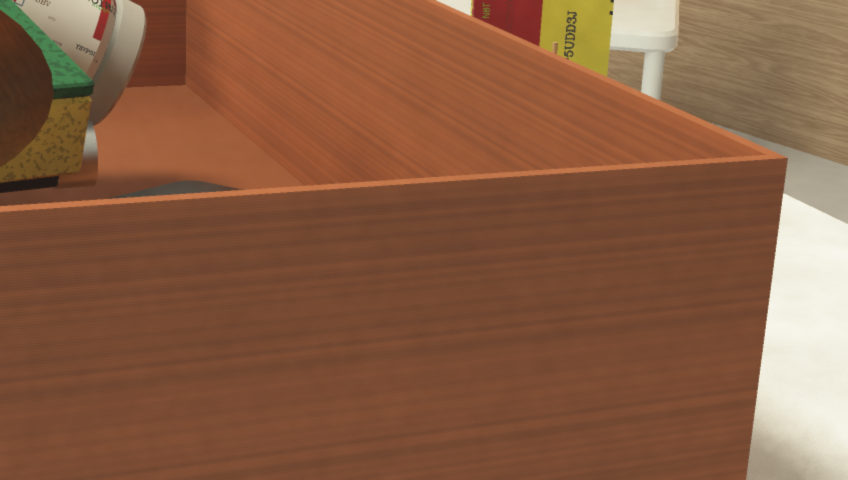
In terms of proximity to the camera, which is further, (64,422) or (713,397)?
(713,397)

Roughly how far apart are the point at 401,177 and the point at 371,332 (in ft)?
0.926

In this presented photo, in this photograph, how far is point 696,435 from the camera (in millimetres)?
455

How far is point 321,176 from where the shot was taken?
772 millimetres

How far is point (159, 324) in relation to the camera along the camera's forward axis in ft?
1.241

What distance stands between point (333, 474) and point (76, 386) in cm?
7.3

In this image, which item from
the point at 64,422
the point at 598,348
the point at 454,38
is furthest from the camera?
the point at 454,38

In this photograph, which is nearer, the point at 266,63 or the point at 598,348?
the point at 598,348

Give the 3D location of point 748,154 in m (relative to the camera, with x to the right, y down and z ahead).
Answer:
(0.090, -0.024, 0.447)

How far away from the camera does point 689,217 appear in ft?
1.410

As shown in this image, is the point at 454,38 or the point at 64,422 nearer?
the point at 64,422

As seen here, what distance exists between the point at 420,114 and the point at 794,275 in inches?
7.45

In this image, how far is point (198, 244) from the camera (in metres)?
0.376

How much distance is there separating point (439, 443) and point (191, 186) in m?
0.222

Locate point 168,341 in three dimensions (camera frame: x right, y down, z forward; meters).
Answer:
(-0.061, 0.024, 0.380)

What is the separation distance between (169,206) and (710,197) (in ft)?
0.487

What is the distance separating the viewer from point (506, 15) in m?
0.850

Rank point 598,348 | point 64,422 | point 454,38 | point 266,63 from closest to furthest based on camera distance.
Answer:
point 64,422 → point 598,348 → point 454,38 → point 266,63

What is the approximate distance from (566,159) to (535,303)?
0.134 metres

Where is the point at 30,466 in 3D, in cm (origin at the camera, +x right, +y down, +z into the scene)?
(-9.2, 5.3, 37.6)

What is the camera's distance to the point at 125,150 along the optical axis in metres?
0.839

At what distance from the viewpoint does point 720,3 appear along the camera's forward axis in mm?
3621

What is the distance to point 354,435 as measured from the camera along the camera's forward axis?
1.343 feet
